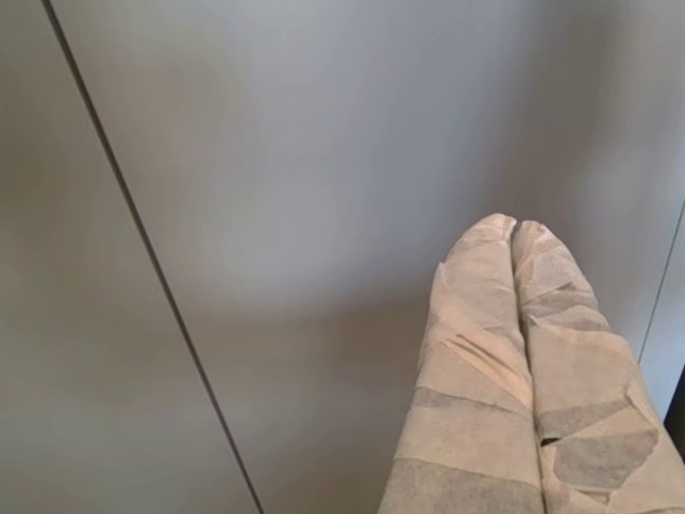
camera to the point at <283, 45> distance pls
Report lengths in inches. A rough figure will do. About 18 inches.
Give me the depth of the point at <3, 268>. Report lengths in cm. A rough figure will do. About 52 centimetres.
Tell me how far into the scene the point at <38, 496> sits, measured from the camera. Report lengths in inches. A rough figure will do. About 28 inches.
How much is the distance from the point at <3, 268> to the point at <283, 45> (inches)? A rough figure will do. About 10 inches.
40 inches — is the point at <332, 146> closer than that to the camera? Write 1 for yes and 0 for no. 1
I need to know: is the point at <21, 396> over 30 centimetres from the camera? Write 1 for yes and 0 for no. 1
